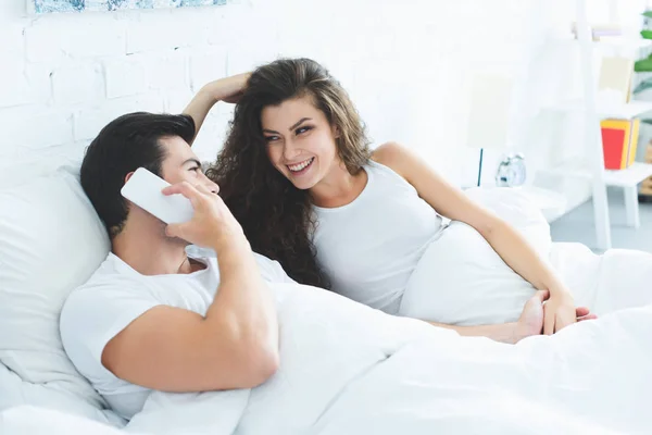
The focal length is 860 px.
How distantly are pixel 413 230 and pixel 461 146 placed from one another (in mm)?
1480

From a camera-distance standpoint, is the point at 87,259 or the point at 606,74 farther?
the point at 606,74

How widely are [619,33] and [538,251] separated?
232 centimetres

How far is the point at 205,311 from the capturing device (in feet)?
4.93

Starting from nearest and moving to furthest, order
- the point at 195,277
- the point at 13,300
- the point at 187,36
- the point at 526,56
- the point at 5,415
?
the point at 5,415 → the point at 13,300 → the point at 195,277 → the point at 187,36 → the point at 526,56

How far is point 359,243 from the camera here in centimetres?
203

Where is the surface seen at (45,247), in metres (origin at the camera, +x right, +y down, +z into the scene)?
(-0.47, 0.05, 1.44)

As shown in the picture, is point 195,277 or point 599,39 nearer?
point 195,277

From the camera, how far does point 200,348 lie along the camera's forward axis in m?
1.33

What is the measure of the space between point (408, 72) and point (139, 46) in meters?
1.30

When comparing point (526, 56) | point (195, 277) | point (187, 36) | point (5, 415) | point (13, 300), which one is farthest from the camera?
point (526, 56)

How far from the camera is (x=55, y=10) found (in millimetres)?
1650

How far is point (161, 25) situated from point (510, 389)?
1136mm

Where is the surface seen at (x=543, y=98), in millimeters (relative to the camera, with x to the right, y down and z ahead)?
(1037, -566, 4094)

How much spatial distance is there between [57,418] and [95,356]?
275 millimetres

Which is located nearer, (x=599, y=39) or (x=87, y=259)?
(x=87, y=259)

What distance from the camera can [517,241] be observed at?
2.05 metres

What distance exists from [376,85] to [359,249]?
3.15 feet

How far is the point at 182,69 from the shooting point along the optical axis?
2047mm

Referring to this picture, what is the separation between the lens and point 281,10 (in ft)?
7.79

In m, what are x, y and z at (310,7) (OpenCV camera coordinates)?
(-0.05, -0.61, 2.49)

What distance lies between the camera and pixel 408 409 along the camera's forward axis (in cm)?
128

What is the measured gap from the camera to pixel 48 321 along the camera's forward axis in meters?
1.40
